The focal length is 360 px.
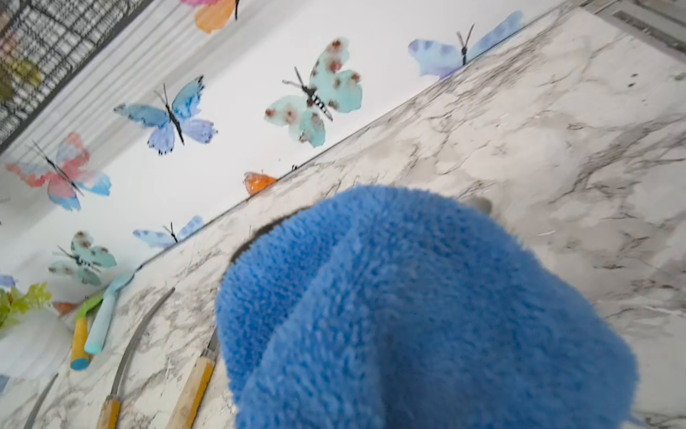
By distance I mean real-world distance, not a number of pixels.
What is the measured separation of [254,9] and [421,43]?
0.718ft

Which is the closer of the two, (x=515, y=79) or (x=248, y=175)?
(x=515, y=79)

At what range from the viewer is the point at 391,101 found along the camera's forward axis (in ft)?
1.797

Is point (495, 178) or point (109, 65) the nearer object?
point (495, 178)

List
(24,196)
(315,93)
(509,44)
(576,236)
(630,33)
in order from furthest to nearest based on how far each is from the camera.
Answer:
(24,196) → (315,93) → (509,44) → (630,33) → (576,236)

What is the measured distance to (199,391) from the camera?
1.187 feet

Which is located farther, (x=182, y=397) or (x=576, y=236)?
(x=182, y=397)

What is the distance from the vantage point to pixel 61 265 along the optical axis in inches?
26.29

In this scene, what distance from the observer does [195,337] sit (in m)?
0.436

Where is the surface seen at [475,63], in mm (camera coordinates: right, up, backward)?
(159, 170, -484)

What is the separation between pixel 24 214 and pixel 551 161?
78.8cm

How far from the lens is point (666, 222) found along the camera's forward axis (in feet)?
0.871

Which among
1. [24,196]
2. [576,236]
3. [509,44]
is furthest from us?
[24,196]

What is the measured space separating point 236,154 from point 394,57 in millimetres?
266

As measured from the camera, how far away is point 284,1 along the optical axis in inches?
18.16

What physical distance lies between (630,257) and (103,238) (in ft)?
2.458

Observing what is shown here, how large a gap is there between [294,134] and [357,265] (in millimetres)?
520

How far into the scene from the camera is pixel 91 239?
2.104ft

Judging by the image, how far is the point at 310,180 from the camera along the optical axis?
0.518 m

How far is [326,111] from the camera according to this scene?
1.802 feet

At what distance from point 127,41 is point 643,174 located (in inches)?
21.92

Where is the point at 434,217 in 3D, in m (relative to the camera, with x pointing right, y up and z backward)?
(0.018, -0.001, -0.077)

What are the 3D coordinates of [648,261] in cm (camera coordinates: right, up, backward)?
(19.7, -3.0, -25.6)
